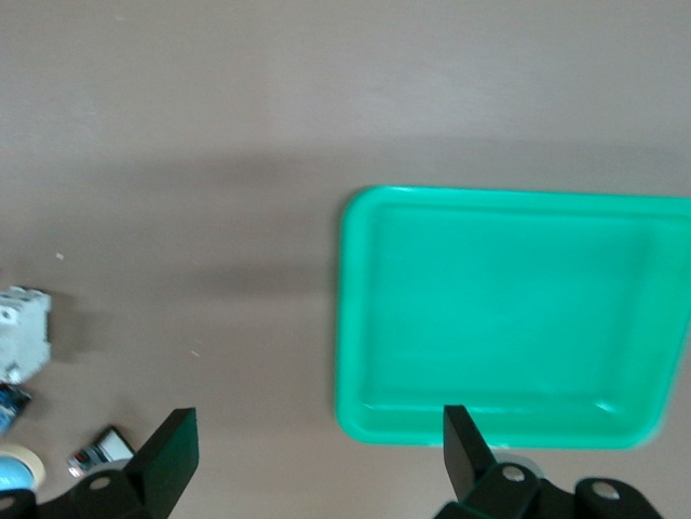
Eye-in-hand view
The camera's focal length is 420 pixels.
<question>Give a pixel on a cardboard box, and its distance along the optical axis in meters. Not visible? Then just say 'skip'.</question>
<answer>skip</answer>
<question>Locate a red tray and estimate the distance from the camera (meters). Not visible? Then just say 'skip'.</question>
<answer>skip</answer>
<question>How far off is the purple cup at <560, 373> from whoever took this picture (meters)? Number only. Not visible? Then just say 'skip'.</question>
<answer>skip</answer>
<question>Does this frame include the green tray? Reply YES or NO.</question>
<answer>YES</answer>
